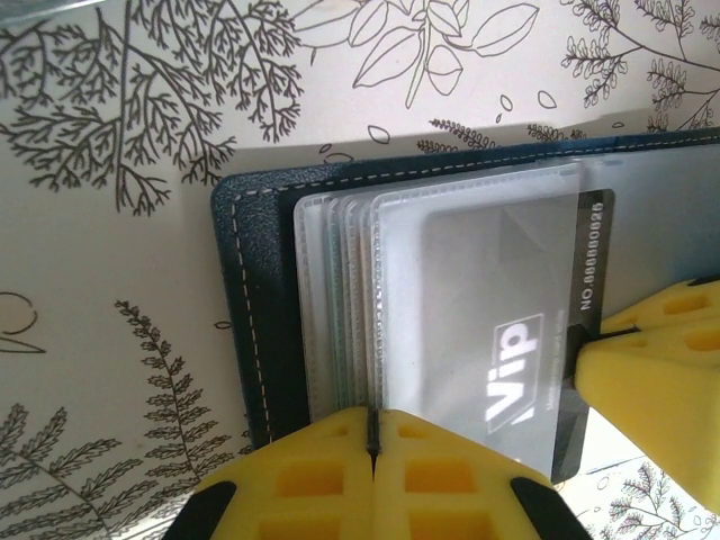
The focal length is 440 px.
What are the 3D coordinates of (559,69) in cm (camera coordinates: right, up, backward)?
(4.8, 5.0, -10.7)

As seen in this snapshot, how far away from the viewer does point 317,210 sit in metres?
0.080

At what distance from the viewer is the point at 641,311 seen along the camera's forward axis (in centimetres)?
11.8

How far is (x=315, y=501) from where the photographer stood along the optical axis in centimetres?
5.9

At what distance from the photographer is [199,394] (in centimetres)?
8.6

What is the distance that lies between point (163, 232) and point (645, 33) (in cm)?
13.1

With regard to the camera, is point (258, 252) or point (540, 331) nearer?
point (258, 252)

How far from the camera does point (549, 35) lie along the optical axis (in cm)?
10.3

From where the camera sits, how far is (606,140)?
11.8 cm

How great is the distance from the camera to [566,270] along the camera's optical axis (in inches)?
4.10

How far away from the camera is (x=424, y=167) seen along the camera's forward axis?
94 mm

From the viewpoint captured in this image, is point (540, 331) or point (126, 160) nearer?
point (126, 160)

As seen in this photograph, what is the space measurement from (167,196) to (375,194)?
0.036 m

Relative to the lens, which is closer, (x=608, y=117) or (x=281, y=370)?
(x=281, y=370)

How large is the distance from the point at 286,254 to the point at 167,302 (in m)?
0.023

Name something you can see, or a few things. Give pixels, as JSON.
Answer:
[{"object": "clear sleeves", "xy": [339, 294]}]

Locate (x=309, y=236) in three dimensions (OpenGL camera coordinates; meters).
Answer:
(-0.010, 0.006, -0.080)

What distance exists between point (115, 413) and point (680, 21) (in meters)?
0.171
